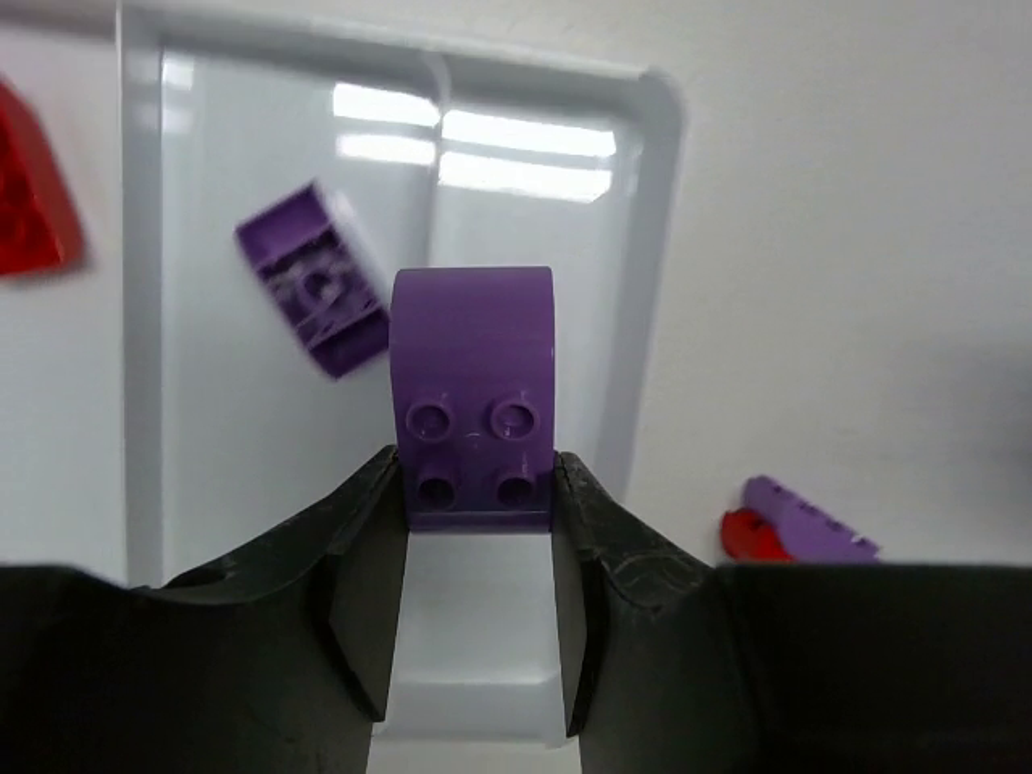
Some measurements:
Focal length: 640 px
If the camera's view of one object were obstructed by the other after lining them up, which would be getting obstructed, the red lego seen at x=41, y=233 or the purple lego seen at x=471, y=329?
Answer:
the red lego
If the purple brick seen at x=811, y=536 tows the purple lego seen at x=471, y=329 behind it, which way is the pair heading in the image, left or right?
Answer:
right
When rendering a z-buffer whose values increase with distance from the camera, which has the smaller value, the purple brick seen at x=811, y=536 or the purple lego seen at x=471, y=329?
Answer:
the purple lego
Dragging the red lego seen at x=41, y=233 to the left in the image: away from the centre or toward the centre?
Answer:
away from the centre
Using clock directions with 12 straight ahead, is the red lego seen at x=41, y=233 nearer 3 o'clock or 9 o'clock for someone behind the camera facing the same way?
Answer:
9 o'clock
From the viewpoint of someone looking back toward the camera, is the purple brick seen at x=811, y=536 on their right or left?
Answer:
left
